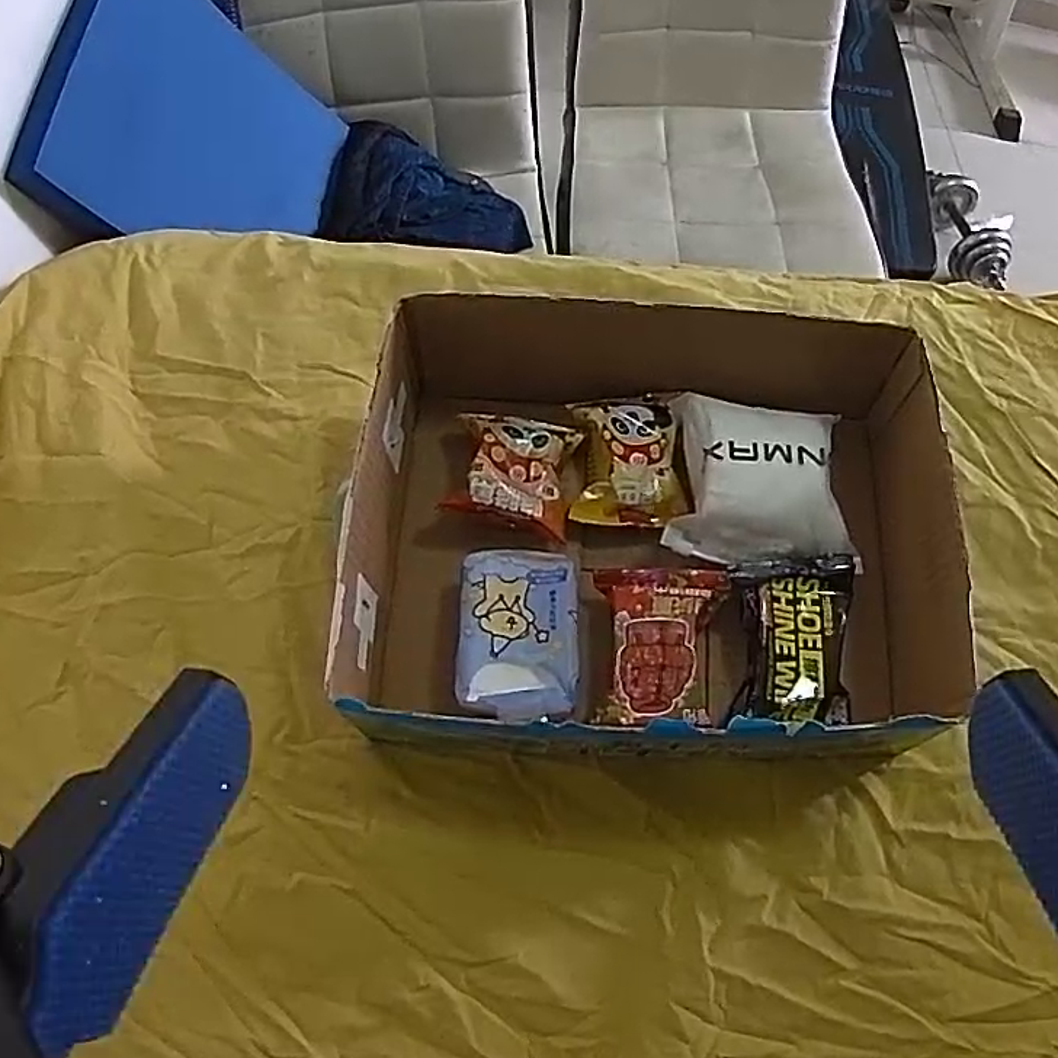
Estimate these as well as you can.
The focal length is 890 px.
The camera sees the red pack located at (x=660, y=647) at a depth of 49.7 centimeters.
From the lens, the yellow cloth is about 44.0 centimeters away.
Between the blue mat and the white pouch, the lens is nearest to the white pouch.
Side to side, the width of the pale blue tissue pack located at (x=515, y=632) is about 6.8 centimeters.
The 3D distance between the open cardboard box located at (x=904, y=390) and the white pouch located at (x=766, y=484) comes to 11.6 centimeters.
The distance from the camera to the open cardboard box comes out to 55.1 centimeters.
